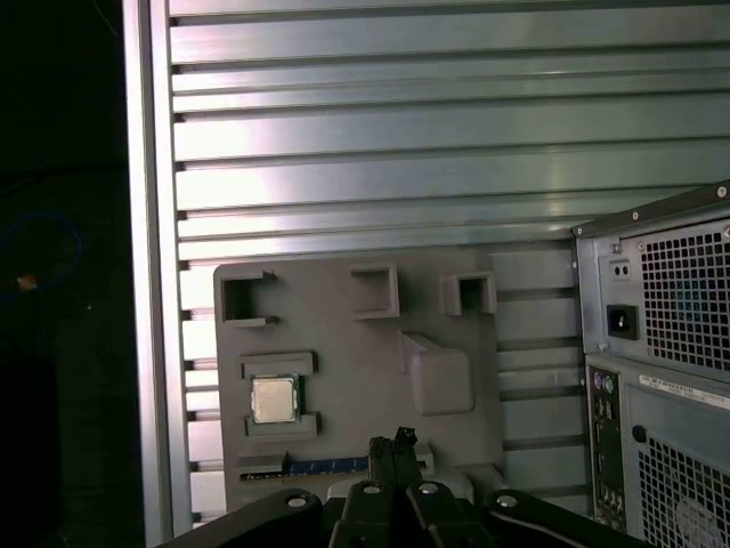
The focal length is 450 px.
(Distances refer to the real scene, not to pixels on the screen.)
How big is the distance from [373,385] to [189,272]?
0.563 ft

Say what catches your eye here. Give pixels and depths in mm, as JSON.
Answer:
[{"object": "grey tray", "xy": [365, 365], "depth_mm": 354}, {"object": "cpu", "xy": [272, 399], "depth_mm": 339}, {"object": "open computer case", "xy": [662, 341], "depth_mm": 287}, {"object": "long thin stick", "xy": [302, 466], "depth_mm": 342}, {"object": "slatted metal table", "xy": [343, 148], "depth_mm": 366}]

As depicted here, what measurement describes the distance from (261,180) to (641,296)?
0.291 m

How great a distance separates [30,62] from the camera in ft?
3.998

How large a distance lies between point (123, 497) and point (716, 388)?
1361 millimetres

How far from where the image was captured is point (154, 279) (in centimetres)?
36.2

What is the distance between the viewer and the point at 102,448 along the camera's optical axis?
118.5cm

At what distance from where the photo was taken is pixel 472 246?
36.6 centimetres

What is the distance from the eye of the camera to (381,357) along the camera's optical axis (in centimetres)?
35.4

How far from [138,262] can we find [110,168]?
102.8 centimetres

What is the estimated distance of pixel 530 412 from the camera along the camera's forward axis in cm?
36.4

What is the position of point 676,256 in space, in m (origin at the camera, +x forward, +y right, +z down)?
(0.271, 0.190, -0.014)

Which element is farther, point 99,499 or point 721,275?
point 99,499

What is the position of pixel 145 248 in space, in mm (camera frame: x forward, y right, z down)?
(360, -174, -26)

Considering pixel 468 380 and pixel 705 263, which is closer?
pixel 468 380

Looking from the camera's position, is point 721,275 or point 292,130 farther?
point 292,130

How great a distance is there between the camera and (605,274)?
0.347 m

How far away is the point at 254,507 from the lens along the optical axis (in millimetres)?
100
